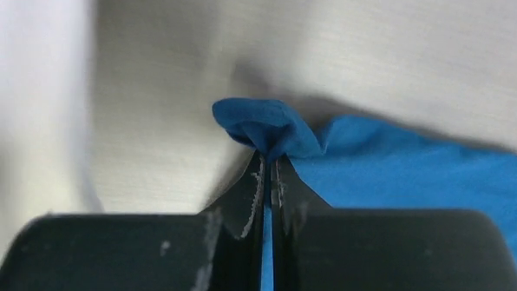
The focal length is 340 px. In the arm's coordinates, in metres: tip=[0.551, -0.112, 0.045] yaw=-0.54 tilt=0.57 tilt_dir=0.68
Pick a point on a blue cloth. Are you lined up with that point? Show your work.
Blue cloth: pixel (359, 162)
Spot straight below the gripper: (262, 138)
Offset right in the image ≈ 0.050 m
Offset up in the image ≈ -0.014 m
Image right, in the arm's axes = (cos(yaw), sin(yaw)) = (cos(-0.54), sin(-0.54)) = (0.858, -0.514)
Image up, in the arm's axes = (-sin(yaw), cos(yaw)) = (0.514, 0.858)
Move = offset right × image right + offset up × image up = 0.050 × (0.858, -0.514) + (-0.014) × (0.514, 0.858) = (0.036, -0.038) m
Target = tip + move = (0.551, -0.112) + (0.036, -0.038) = (0.587, -0.150) m
Length of the move = √(0.036² + (-0.038)²) = 0.052 m
Lined up (within 0.02 m)? 0.052 ≥ 0.02, so no
